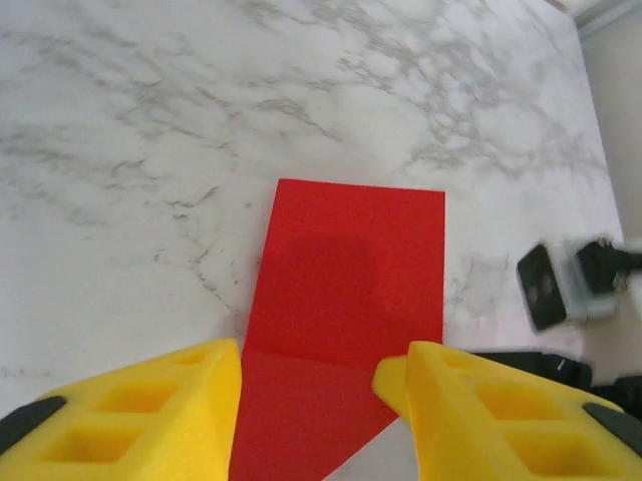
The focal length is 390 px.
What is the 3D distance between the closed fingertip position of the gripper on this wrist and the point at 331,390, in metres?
0.100

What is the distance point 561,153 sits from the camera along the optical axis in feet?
1.497

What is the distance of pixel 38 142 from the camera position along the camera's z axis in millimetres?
177

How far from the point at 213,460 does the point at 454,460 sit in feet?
0.150

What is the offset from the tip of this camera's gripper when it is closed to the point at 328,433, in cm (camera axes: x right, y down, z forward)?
(0.3, 5.9, 8.3)

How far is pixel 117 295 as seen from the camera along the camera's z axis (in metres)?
0.183

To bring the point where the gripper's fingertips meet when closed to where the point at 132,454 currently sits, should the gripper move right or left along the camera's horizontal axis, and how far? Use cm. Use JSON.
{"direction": "left", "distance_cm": 2.5}

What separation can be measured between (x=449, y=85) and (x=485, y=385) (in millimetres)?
349

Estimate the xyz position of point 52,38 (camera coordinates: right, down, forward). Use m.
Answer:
(-0.130, -0.097, 0.189)

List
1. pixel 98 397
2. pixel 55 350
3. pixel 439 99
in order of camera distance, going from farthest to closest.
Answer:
pixel 439 99 → pixel 55 350 → pixel 98 397

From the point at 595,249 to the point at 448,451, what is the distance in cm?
15.4

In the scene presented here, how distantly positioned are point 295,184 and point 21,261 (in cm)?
14.0

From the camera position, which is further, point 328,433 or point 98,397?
point 328,433

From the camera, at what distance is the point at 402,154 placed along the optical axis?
30.8 centimetres

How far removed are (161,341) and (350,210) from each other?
0.393 ft

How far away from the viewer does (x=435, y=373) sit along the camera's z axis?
7.3cm

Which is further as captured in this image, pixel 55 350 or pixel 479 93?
pixel 479 93

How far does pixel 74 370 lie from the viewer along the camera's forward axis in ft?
0.552

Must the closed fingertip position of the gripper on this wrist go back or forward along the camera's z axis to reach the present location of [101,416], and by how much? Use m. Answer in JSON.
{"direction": "back", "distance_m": 0.037}

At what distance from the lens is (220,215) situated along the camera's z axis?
0.713 feet

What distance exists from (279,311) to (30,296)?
111mm

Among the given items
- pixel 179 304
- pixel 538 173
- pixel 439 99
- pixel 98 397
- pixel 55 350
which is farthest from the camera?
pixel 538 173

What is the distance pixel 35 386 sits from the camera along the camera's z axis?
0.525 ft

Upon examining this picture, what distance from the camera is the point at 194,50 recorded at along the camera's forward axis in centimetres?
22.8

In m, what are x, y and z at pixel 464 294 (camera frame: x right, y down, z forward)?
(0.117, 0.045, 0.316)

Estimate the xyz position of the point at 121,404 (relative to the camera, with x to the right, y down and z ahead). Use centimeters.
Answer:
(-3.5, 3.0, 7.0)
